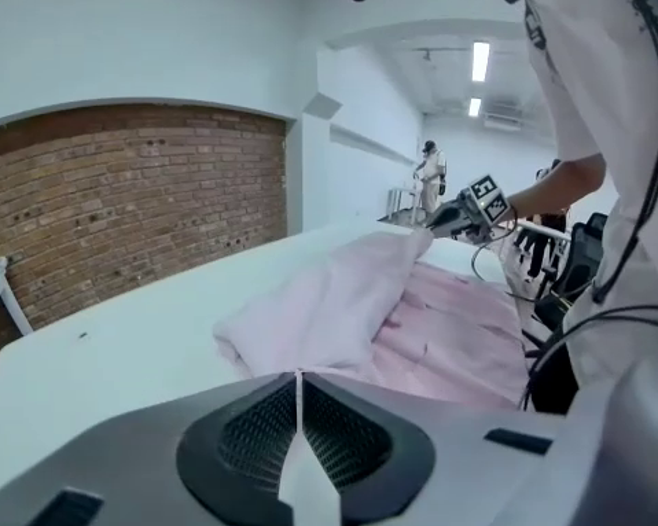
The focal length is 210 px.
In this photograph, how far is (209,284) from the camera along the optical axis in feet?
1.134

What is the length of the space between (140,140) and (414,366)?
1473mm

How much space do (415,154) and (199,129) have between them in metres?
5.751

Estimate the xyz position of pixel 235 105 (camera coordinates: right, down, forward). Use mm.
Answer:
(-568, -1049, 1088)

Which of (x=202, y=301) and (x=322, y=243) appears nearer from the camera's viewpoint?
(x=202, y=301)

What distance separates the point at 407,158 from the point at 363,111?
9.130 feet

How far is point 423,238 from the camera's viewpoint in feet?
1.574

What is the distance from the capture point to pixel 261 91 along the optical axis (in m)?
1.207

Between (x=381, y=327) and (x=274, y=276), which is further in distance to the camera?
(x=274, y=276)

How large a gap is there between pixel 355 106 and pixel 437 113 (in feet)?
15.274

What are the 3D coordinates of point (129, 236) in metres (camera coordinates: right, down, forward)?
(-1.116, -0.168, 0.856)

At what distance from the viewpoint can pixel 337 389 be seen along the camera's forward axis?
0.088 metres

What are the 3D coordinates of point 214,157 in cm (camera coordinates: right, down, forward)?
(-75.1, -73.9, 120.1)

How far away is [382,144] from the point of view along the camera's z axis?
10.725 ft

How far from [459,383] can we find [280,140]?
78.16 inches

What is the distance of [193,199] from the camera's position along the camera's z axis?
1155mm

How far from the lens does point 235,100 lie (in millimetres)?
1074

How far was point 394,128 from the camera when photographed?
3624mm

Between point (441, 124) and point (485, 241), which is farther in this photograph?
point (441, 124)

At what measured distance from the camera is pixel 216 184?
1.274 m

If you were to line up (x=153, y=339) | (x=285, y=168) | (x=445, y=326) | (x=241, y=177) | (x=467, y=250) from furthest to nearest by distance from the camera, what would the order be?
1. (x=285, y=168)
2. (x=241, y=177)
3. (x=467, y=250)
4. (x=445, y=326)
5. (x=153, y=339)

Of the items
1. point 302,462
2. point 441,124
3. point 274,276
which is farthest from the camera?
point 441,124

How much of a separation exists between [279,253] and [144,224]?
1044 millimetres
